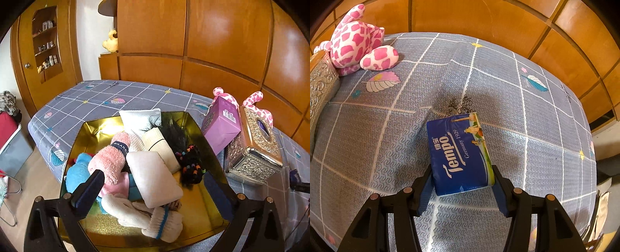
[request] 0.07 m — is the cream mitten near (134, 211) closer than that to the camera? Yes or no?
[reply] no
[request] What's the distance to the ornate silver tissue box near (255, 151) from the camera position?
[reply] 0.145 m
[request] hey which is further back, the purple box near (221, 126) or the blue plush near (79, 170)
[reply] the purple box
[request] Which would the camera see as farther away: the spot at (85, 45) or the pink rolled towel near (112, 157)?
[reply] the spot at (85, 45)
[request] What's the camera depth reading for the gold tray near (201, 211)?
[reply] 0.172 m
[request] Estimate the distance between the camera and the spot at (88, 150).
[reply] 0.266 m
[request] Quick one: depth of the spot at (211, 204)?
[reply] 0.176 m
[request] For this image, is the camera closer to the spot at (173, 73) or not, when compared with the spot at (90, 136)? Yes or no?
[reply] no
